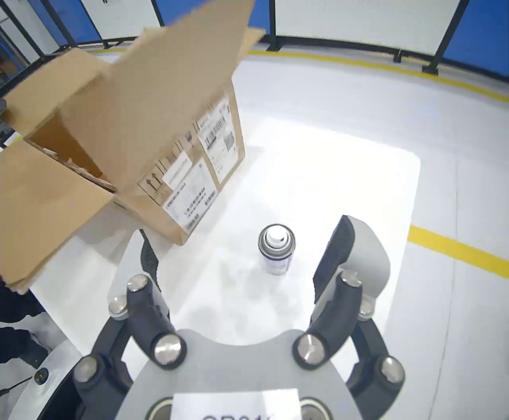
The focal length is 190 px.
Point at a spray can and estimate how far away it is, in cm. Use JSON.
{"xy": [276, 248], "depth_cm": 21.5}
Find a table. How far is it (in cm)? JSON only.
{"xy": [337, 179], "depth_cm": 35.7}
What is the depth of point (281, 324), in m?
0.269
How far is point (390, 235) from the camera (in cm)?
29.9
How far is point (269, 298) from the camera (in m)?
0.286
